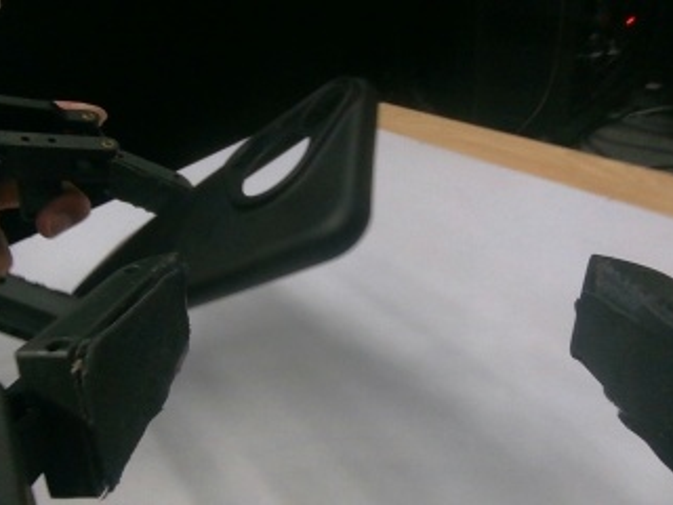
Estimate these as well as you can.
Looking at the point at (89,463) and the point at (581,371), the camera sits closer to the point at (89,463).
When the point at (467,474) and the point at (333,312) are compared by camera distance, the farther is the point at (333,312).
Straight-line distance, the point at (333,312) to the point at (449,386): 9.5 centimetres.
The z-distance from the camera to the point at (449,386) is 25.8 centimetres.
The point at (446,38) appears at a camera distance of 140.0 centimetres.
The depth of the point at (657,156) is 151.6 centimetres.
